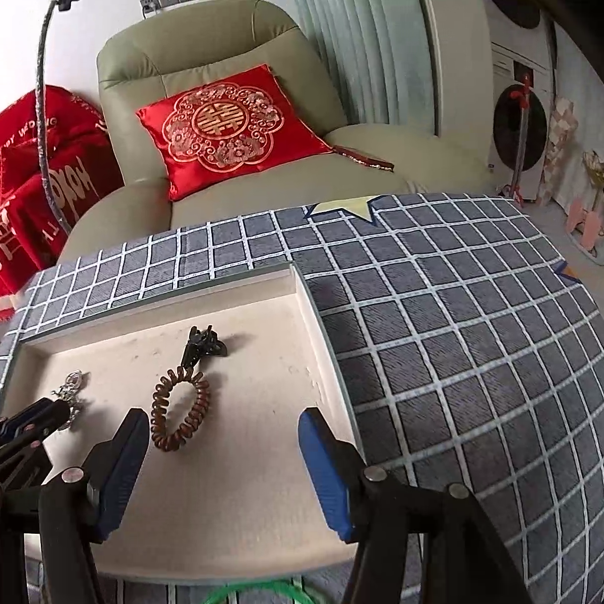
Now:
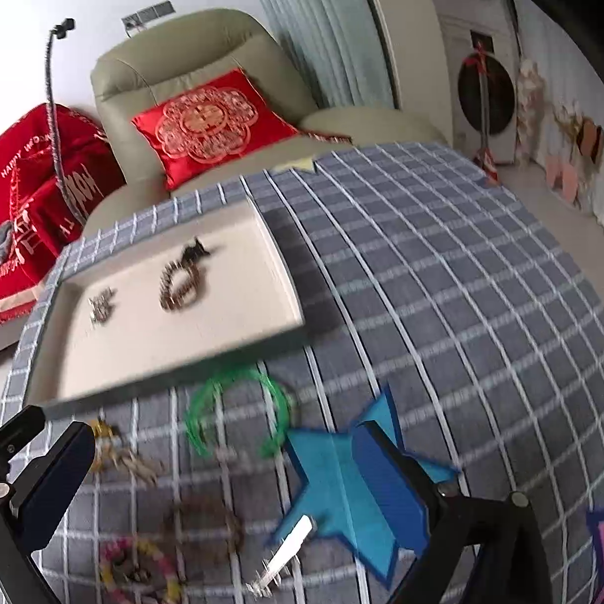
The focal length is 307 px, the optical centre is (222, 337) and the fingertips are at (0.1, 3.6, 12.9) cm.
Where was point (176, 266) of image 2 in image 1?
[177, 378]
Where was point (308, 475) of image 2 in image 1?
out of view
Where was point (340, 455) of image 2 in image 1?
out of view
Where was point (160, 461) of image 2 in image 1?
out of view
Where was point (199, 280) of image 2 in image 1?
[210, 402]
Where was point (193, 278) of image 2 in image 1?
[202, 404]
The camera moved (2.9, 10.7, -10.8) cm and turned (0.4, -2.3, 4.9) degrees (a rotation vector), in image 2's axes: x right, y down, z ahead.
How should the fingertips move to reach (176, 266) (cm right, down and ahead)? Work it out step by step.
In image 1: (177, 378)
Lens distortion: small
With the camera's turn undone = (177, 378) rotated by (-0.4, 2.3, -4.9) degrees = (193, 383)
Parallax in y = 383 - 266 = 117 px
Pixels from centre = 383 - 337 = 46 px
Depth = (focal length * move down - pixels from centre * move ahead) / parallax = (307 * 10.7 - 46 * (-10.8)) / 117 = (3284.9 - (-496.8)) / 117 = 3781.7 / 117 = 32.3 cm
Right of the camera = (x - centre x) * depth / focal length = (176 - 222) * 32.3 / 307 = -4.8 cm
Down from the camera = (y - centre y) * depth / focal length = (266 - 337) * 32.3 / 307 = -7.5 cm
Offset = (right, down, depth) - fingertips = (-4.8, -7.5, 32.3) - (0.1, 3.6, 12.9) = (-4.9, -11.1, 19.4) cm
If I closed now, would that point be between the fingertips? no
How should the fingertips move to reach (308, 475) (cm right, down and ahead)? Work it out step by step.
In image 1: out of view, so can't triangulate
Depth ≈ 18.1 cm
Right of the camera ≈ 5.7 cm
Down from the camera ≈ 9.0 cm
Offset = (right, down, depth) - fingertips = (5.7, 9.0, 18.1) - (0.1, 3.6, 12.9) = (5.6, 5.4, 5.2) cm
If I closed now, would that point be between the fingertips? no
